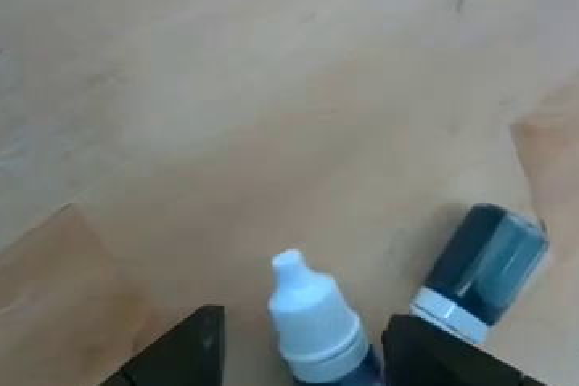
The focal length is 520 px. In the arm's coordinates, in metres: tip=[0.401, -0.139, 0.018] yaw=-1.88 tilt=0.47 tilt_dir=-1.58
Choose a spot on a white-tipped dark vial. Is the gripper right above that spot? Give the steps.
White-tipped dark vial: pixel (327, 372)
Where the gripper would land: (306, 331)
Gap right in the picture ≈ -0.002 m
Gap up in the picture ≈ -0.005 m
Picture right, in the arm's axes = (cos(yaw), sin(yaw)) = (cos(-1.88), sin(-1.88)) = (-0.304, -0.953)
Picture up, in the arm's axes = (-sin(yaw), cos(yaw)) = (0.953, -0.304)
Move = gap right × picture right + gap up × picture up = -0.002 × (-0.304, -0.953) + (-0.005) × (0.953, -0.304) = (-0.004, 0.003) m
Goal = tip + move = (0.401, -0.139) + (-0.004, 0.003) = (0.397, -0.136) m
Distance to move = √((-0.004)² + 0.003²) = 0.005 m
Lined up (within 0.02 m)? 0.005 < 0.02, so yes
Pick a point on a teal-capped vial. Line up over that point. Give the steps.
Teal-capped vial: pixel (480, 267)
Where the gripper would land: (306, 331)
Gap right in the picture ≈ 0.037 m
Gap up in the picture ≈ 0.012 m
Picture right, in the arm's axes = (cos(yaw), sin(yaw)) = (cos(-1.88), sin(-1.88)) = (-0.304, -0.953)
Picture up, in the arm's axes = (-sin(yaw), cos(yaw)) = (0.953, -0.304)
Move = gap right × picture right + gap up × picture up = 0.037 × (-0.304, -0.953) + 0.012 × (0.953, -0.304) = (0.000, -0.039) m
Goal = tip + move = (0.401, -0.139) + (0.000, -0.039) = (0.401, -0.178) m
Distance to move = √(0.000² + (-0.039)²) = 0.039 m
Lined up before moving (within 0.02 m)? 0.039 ≥ 0.02, so no
